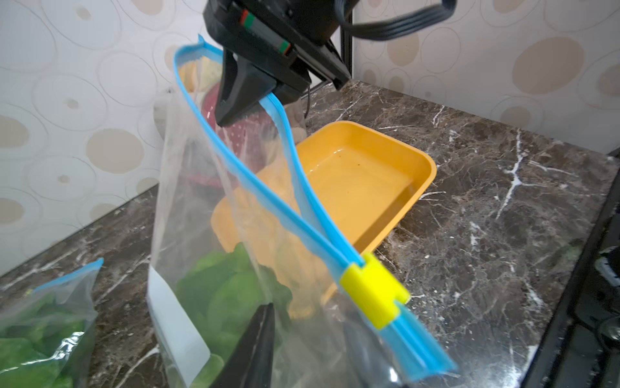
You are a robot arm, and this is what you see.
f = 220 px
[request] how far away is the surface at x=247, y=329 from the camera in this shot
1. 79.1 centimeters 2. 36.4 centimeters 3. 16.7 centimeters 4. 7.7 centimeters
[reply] 4.
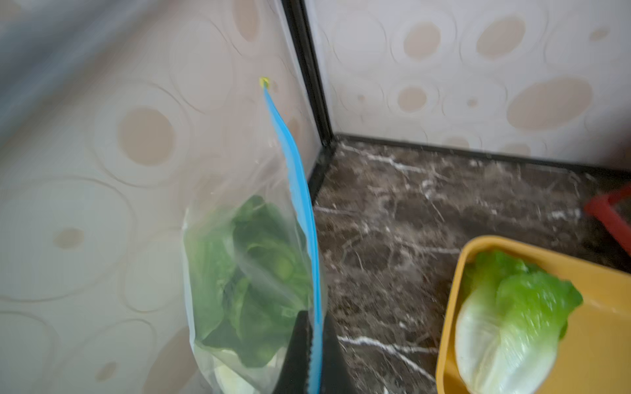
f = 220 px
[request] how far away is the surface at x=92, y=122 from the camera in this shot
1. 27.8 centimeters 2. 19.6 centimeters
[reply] 2.
